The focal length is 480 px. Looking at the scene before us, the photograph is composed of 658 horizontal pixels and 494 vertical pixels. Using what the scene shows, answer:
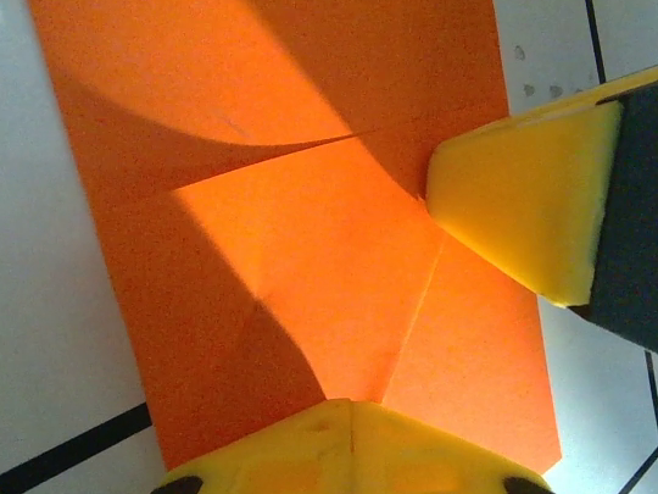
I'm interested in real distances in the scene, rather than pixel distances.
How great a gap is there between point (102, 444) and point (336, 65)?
0.077m

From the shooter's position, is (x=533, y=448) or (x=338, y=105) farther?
(x=533, y=448)

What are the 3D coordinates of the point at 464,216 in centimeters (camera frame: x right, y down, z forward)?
(2.7, -0.6, 9.5)

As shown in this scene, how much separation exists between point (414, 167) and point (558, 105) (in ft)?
0.100

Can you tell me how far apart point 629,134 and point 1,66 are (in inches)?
3.52

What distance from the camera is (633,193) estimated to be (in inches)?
2.82

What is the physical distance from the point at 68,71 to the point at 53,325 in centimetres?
3.7

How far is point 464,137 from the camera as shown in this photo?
0.323 ft

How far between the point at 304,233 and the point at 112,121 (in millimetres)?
37

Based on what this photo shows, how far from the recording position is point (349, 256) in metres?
0.096

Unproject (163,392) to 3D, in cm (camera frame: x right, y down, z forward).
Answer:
(-2.7, 2.3, 7.8)

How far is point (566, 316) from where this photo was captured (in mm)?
135

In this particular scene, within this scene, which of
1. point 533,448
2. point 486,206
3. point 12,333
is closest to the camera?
point 12,333

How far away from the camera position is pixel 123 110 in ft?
0.243

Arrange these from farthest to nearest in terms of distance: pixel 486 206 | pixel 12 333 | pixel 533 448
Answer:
pixel 533 448 → pixel 486 206 → pixel 12 333

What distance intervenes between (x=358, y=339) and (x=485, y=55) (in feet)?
0.246

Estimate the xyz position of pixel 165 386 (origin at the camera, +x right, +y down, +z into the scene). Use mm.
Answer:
(-26, 22, 78)

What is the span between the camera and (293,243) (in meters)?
0.090

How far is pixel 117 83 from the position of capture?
7.4cm

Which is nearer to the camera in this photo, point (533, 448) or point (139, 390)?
point (139, 390)

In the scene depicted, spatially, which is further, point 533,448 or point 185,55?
point 533,448

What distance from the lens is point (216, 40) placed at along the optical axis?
0.267 feet

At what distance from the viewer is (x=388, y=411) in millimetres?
85
